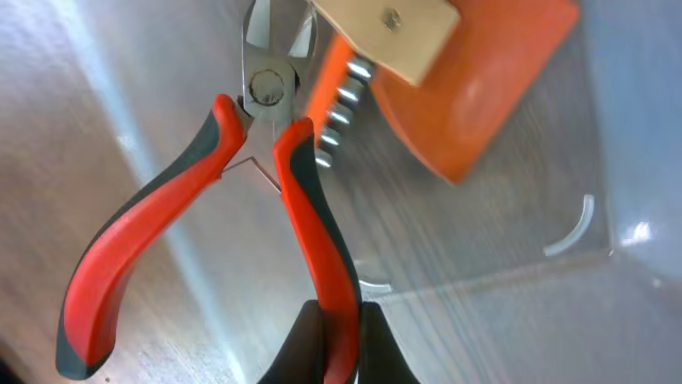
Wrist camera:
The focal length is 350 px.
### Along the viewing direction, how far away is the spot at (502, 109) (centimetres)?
17.2 centimetres

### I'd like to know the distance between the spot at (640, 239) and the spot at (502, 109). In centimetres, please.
10.8 centimetres

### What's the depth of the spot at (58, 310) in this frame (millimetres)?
256 millimetres

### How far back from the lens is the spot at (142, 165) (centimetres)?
21.5 centimetres

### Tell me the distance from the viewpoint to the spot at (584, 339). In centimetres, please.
20.7 centimetres

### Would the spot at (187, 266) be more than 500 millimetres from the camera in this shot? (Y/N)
N

